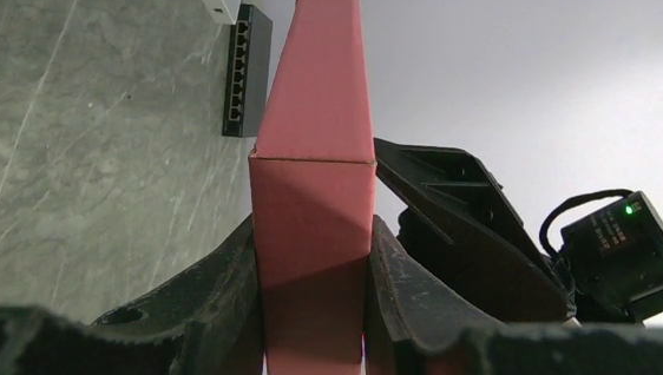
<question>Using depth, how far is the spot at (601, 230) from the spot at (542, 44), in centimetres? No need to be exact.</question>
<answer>Roughly 52 cm.</answer>
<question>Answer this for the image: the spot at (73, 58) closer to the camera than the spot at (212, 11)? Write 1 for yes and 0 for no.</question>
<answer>1</answer>
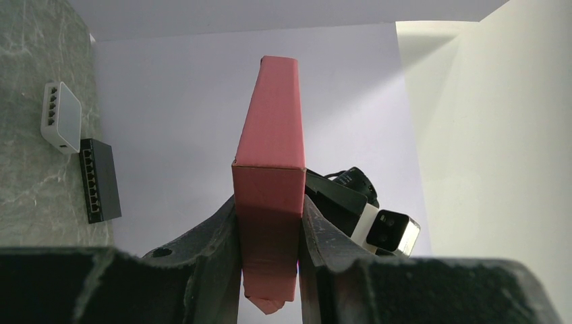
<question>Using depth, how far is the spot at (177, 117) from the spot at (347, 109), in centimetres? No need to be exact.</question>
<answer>Roughly 49 cm.</answer>
